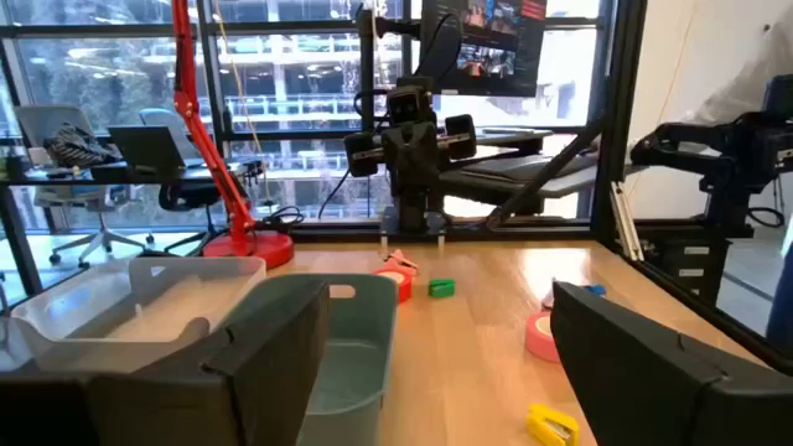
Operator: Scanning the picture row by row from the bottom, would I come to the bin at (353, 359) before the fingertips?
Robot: yes
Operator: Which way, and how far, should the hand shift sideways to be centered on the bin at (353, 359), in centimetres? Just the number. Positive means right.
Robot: -5.9
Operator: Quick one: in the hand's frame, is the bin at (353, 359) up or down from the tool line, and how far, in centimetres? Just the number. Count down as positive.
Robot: 21.3
